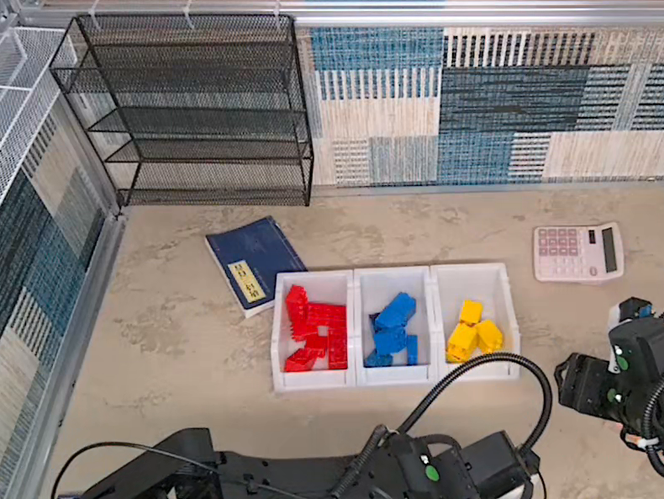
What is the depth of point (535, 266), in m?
1.105
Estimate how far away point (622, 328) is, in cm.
67.4
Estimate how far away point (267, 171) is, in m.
1.221
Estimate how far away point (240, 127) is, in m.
1.154
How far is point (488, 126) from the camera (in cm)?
116.4
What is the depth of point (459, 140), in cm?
118.1
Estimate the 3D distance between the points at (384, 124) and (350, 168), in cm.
12.2
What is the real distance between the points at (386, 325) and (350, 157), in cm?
37.0
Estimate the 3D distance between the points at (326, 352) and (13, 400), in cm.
46.2
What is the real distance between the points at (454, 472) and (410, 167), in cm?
70.6
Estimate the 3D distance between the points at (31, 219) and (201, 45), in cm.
38.2
